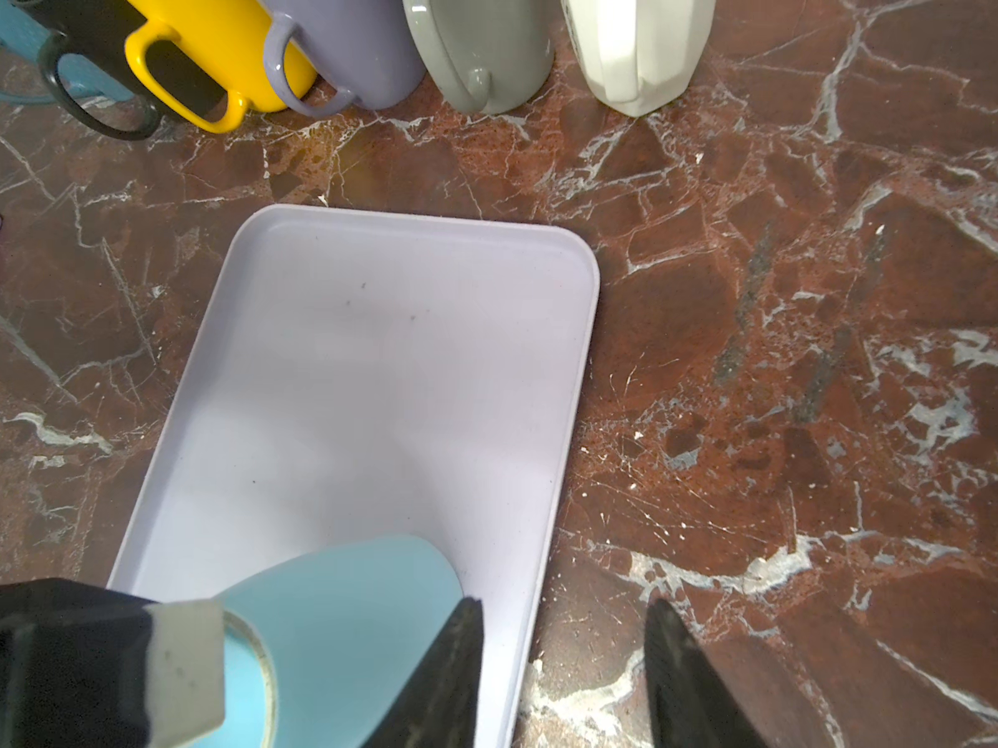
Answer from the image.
If the arms must not cross, with one working from the image's left and the other from its right, which object goes to the right arm, the yellow mug at column 218, row 29 or the white mug at column 637, row 40? The white mug.
If the image were flipped left-to-right, on which side of the yellow mug at column 218, row 29 would the white mug at column 637, row 40 be, right or left? Left.
